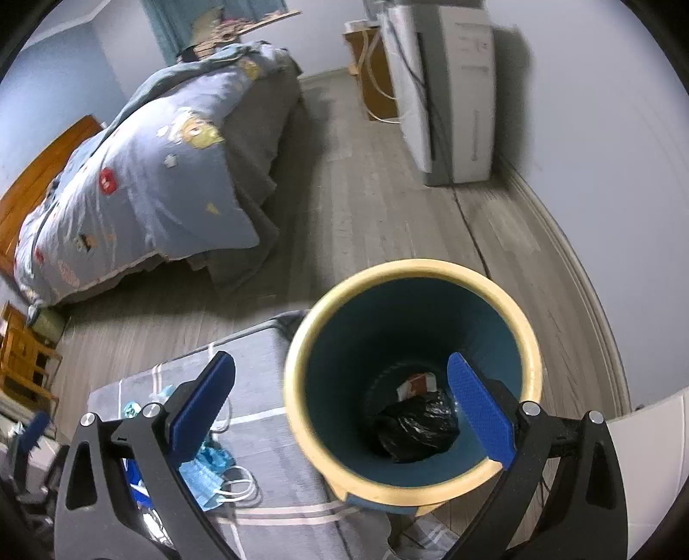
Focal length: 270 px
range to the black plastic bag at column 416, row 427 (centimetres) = 33.8
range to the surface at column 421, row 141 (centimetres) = 66.6
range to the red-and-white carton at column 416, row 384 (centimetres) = 44.5
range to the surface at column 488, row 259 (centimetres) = 57.8
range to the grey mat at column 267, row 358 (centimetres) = 30.9
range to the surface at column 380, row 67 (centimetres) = 92.0
